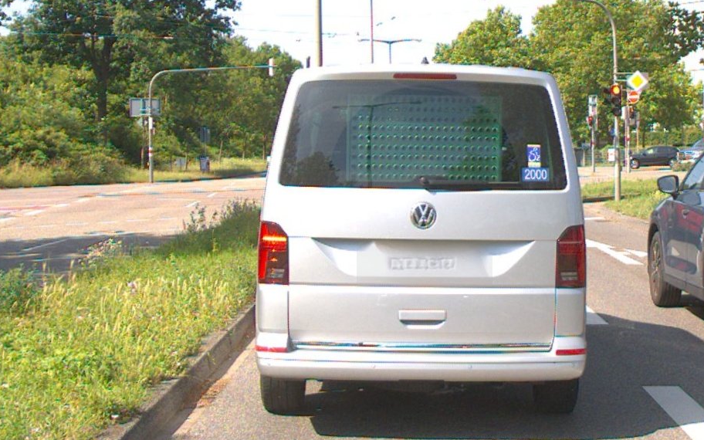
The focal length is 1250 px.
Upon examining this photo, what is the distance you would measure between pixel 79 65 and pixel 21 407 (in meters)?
76.8

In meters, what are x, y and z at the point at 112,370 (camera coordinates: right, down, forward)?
(-1.32, 0.79, 7.08)

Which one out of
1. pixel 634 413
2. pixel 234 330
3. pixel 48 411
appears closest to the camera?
pixel 48 411

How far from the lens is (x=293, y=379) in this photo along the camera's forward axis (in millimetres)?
6488

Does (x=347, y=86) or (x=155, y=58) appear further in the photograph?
(x=155, y=58)

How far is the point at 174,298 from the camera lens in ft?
32.8

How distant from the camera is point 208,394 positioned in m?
7.83

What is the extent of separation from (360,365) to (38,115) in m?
55.7

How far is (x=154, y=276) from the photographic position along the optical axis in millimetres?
11612

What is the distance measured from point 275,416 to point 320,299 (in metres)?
0.61

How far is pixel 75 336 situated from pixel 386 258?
2.75 meters

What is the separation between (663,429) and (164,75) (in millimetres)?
70881

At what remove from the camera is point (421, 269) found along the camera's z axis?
21.5 ft

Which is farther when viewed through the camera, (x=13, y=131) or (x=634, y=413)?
(x=13, y=131)

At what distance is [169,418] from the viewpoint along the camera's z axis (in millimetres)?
6883

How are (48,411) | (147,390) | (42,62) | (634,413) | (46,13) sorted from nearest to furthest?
1. (48,411)
2. (147,390)
3. (634,413)
4. (46,13)
5. (42,62)

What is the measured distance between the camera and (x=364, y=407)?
6.45m

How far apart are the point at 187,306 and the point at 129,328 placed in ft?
4.99

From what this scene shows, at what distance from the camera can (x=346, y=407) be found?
21.4ft

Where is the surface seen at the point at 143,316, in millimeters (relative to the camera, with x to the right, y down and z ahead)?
(-1488, 649, 9120)

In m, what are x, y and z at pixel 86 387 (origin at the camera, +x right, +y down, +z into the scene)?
(-1.40, 0.84, 6.77)

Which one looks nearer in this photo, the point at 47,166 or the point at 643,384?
the point at 643,384

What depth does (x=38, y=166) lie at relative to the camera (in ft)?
189
